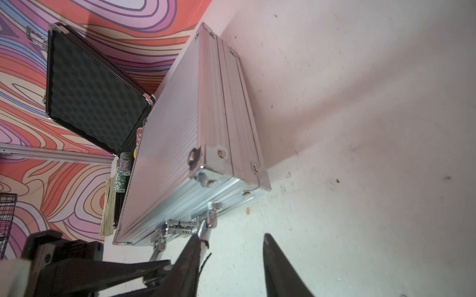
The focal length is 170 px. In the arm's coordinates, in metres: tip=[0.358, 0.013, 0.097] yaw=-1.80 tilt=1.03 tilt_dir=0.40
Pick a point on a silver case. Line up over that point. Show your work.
Silver case: at (200, 115)
Spot straight below the gripper: (298, 228)
Gap right in the image: about -0.030 m
Gap up in the image: about 0.084 m
Image right, in the arm's axes = (cos(yaw), sin(yaw)) = (cos(-1.80), sin(-1.80)) = (-0.227, -0.974)
Image up, in the arm's axes = (-sin(yaw), cos(yaw)) = (0.974, -0.227)
Move = gap right * image right + gap up * image up = -0.030 * (-0.227, -0.974) + 0.084 * (0.974, -0.227) = (0.089, 0.010) m
Goal = tip + move = (0.358, 0.013) + (0.089, 0.010) = (0.447, 0.023) m
Length of the move = sqrt(0.089^2 + 0.010^2) = 0.090 m
Lined up already (within 0.02 m)? 0.090 >= 0.02, so no
